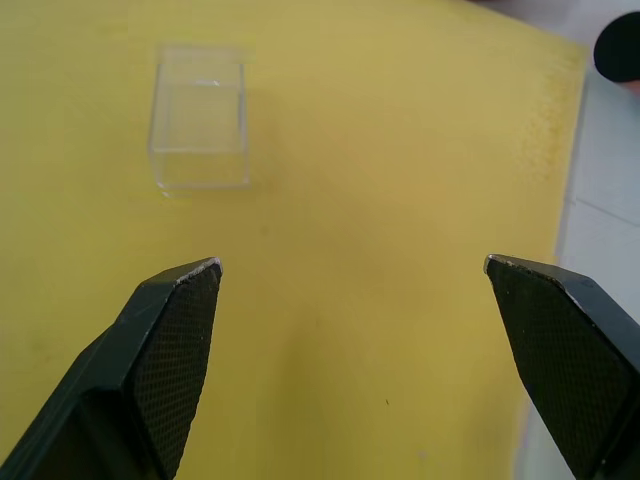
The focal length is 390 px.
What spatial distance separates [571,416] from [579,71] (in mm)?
274

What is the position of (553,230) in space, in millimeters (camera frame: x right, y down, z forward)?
(112, -4, 184)

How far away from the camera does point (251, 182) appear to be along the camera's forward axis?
0.163 metres

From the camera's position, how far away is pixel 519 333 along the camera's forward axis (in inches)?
3.43

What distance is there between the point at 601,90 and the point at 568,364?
26.5 cm

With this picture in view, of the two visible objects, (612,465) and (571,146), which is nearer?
(612,465)

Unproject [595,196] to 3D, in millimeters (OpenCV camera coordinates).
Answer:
(146, -22, 202)

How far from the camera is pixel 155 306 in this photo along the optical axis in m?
0.067

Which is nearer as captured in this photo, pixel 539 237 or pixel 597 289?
pixel 597 289

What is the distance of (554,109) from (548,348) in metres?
0.208

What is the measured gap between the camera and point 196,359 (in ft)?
0.265

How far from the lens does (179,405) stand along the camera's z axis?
0.070 m

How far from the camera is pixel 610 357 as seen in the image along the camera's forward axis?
60 mm

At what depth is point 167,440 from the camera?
6.5 centimetres

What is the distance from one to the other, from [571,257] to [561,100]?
11.5 cm

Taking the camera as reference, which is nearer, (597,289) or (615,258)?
(597,289)

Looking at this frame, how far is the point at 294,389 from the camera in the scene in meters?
0.116

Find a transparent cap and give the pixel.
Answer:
(197, 146)
